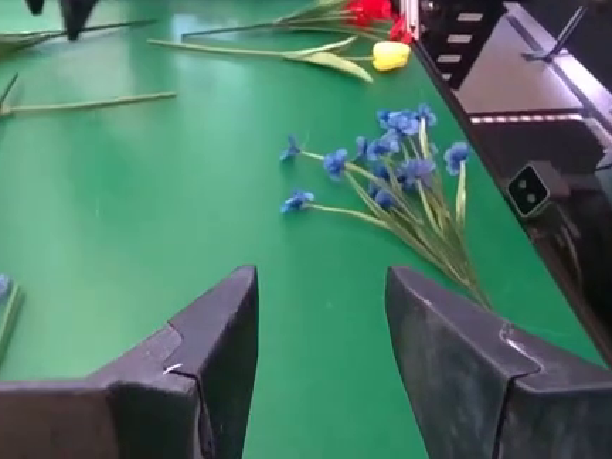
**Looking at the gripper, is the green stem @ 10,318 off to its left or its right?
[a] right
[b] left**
b

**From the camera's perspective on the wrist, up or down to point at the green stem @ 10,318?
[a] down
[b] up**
a

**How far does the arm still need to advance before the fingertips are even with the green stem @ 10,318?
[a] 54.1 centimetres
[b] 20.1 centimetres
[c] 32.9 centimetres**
b

